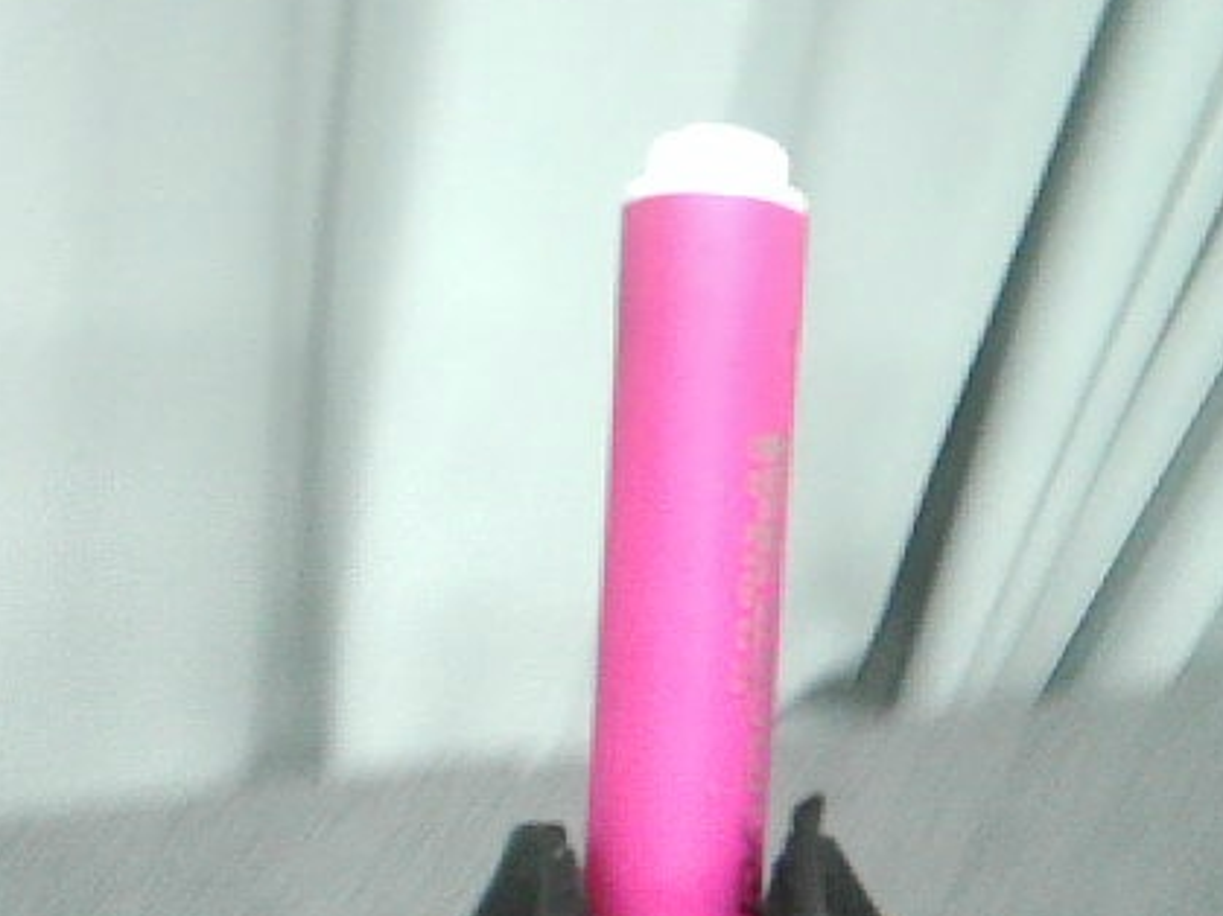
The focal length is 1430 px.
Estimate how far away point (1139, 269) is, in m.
0.485
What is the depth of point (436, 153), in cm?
34.5
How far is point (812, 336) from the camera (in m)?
0.470
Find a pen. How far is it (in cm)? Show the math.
Pixel: (713, 243)
Endpoints: (597, 702), (772, 713)
Apparent size = sqrt((772 - 597)^2 + (713 - 702)^2) = 175 px
True size ≈ 1.3 cm
Depth = focal length * true size / apparent size = 1430 * 1.3 / 175 = 10.6 cm
